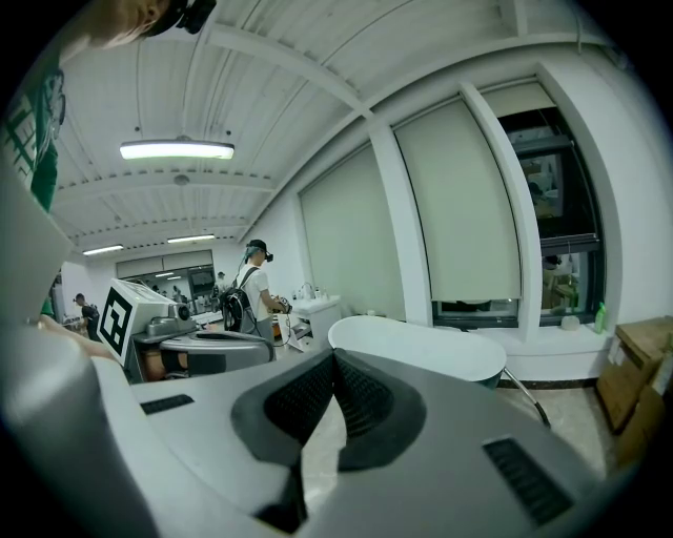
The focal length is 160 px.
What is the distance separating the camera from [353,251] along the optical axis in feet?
6.30

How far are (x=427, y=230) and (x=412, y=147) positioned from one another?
838mm

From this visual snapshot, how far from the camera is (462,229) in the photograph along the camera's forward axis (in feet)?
3.57

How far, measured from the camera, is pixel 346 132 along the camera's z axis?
149.4 centimetres

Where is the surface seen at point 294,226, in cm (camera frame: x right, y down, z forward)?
(-68.2, -72.0, 248.8)

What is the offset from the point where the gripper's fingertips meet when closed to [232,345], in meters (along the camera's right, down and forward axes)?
(-0.079, 0.009, 0.004)

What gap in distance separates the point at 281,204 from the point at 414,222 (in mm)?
2404

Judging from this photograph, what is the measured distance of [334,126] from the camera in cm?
136.1

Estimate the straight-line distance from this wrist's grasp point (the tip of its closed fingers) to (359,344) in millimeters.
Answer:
1359

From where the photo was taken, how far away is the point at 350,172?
5.819 feet

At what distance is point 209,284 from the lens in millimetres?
4215

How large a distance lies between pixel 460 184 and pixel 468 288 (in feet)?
2.87

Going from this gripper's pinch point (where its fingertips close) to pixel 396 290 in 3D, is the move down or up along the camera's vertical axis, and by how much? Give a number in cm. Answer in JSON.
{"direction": "down", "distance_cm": 15.6}

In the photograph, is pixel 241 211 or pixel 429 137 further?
pixel 241 211

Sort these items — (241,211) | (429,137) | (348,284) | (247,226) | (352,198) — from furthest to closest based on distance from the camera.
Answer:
1. (247,226)
2. (241,211)
3. (348,284)
4. (352,198)
5. (429,137)

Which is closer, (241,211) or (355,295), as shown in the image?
(355,295)

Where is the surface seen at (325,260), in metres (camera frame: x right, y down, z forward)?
(-0.167, -0.154, 2.314)

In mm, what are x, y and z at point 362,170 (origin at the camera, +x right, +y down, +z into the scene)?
(296, -1166, 1660)

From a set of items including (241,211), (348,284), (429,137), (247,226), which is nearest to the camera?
(429,137)

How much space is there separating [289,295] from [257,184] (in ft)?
6.70

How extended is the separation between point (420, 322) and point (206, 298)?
220.19 inches

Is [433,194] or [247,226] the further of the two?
[247,226]

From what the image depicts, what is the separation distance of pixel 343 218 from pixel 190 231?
4080 millimetres

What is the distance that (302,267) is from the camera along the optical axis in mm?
2486

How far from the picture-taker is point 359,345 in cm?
130.4

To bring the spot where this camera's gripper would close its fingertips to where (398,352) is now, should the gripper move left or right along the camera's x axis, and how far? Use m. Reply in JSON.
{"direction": "right", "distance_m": 0.531}

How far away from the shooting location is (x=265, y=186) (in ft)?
7.63
